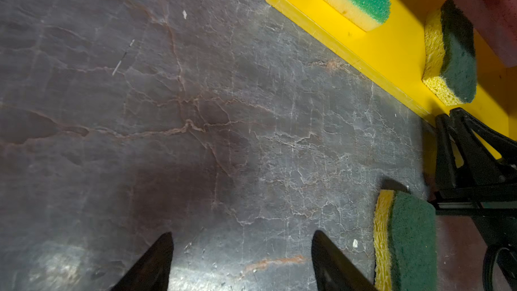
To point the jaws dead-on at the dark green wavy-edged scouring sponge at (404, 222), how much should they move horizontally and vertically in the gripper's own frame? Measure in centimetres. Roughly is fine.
15 cm right / 6 cm down

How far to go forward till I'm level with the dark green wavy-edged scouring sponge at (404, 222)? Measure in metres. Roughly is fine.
0.06 m

